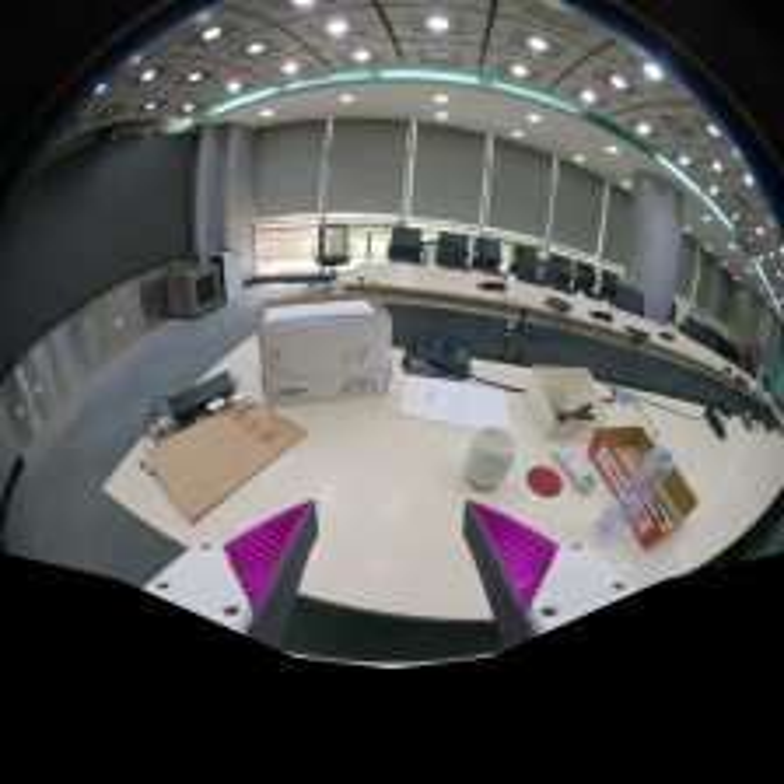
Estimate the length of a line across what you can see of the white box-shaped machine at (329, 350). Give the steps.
True size ≈ 31.0 cm
Opposite edges: (260, 350), (390, 350)
Size in the image = 390 − 260 = 130 px
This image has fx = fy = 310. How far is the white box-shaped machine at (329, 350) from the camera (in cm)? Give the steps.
Depth = focal length × true size / size in the image = 310 × 31.0 / 130 = 73.9 cm
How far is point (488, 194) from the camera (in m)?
4.326
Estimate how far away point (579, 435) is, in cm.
73.1
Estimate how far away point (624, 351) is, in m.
2.019
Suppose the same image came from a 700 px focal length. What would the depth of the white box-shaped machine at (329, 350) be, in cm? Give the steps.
Depth = focal length × true size / size in the image = 700 × 31.0 / 130 = 166.9 cm
